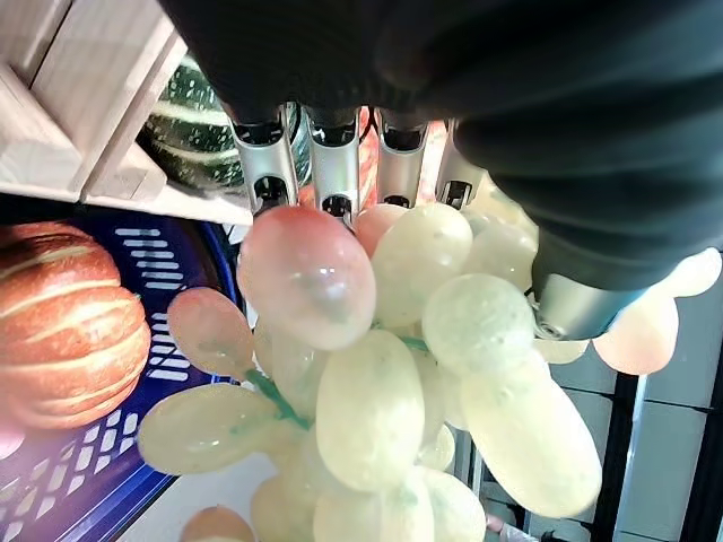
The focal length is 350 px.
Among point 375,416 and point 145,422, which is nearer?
point 375,416

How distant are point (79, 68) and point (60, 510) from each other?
13.93 inches

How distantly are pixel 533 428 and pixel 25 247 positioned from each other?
404 mm

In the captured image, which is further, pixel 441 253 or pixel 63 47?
pixel 63 47

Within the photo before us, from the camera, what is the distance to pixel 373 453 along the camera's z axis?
8.5 centimetres

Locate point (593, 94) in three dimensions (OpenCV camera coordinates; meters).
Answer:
(0.028, -0.024, 0.043)

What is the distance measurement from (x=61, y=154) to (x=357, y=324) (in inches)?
7.29

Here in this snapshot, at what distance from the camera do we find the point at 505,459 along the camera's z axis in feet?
0.282

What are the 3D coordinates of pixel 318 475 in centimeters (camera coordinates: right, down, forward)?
(-1.3, 5.0, 9.6)

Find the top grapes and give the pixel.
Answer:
[373,385]

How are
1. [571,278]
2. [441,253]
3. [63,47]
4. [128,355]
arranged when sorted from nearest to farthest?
[571,278] < [441,253] < [63,47] < [128,355]

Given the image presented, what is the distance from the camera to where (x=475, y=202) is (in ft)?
0.416

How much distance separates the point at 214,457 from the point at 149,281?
1.289 ft

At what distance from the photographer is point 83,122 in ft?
0.587

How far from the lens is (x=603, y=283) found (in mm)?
74

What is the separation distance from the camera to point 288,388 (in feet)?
0.341

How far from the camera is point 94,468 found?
348 mm

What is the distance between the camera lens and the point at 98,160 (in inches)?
7.41
